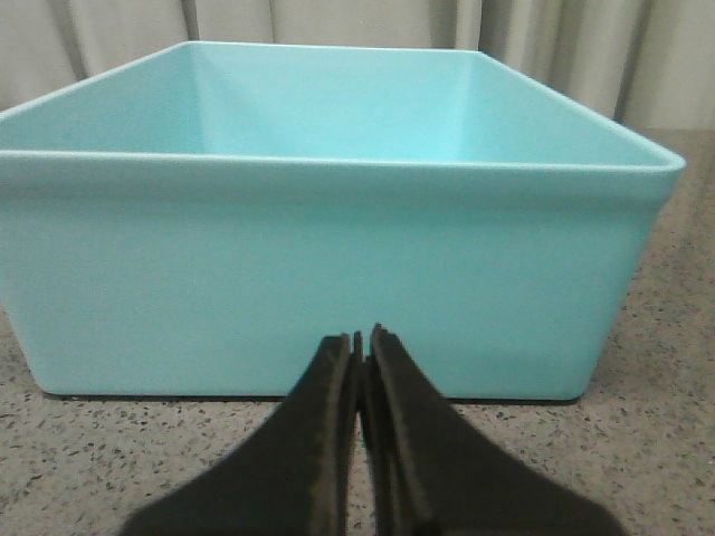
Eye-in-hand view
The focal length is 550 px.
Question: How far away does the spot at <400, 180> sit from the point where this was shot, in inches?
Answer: The spot at <400, 180> sits about 6.7 in away.

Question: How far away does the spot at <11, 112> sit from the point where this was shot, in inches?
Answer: The spot at <11, 112> sits about 8.1 in away.

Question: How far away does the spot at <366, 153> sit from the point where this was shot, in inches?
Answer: The spot at <366, 153> sits about 19.0 in away.

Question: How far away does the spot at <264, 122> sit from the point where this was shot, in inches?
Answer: The spot at <264, 122> sits about 18.4 in away.

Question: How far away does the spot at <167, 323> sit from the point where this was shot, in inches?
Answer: The spot at <167, 323> sits about 7.7 in away.

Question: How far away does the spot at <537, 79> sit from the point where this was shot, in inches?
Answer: The spot at <537, 79> sits about 26.9 in away.

